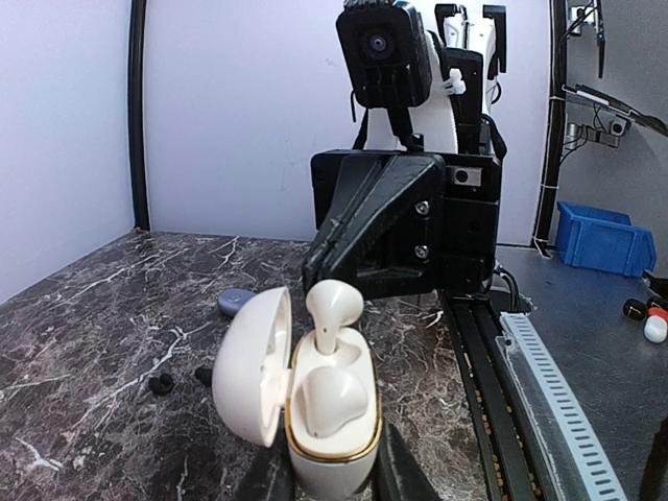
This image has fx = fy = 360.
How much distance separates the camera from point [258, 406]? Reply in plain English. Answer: Maybe 7.0 cm.
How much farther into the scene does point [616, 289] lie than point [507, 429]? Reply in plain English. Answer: Approximately 26.1 cm.
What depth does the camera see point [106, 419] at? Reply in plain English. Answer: Roughly 26.8 cm.
